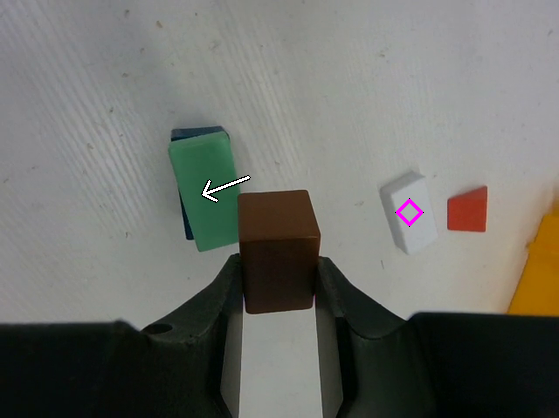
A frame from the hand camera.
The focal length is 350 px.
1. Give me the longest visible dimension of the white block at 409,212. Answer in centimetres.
I'd guess 6.0 centimetres.
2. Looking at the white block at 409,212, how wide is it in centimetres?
About 3.3 centimetres.
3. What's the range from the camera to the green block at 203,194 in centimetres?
The camera is 17.3 centimetres from the green block at 203,194.
